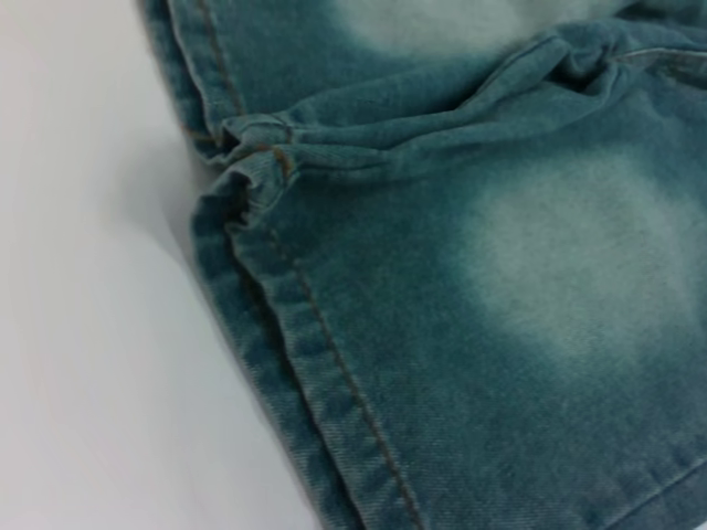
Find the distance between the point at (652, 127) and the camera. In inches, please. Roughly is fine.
I'd say 15in.
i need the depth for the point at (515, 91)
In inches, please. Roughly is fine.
Estimated at 11in.
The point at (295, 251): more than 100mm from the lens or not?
yep
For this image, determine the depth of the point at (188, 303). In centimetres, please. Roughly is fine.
Around 20cm.
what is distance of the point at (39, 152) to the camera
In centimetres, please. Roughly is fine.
That's 20cm.
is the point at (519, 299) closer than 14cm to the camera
nope
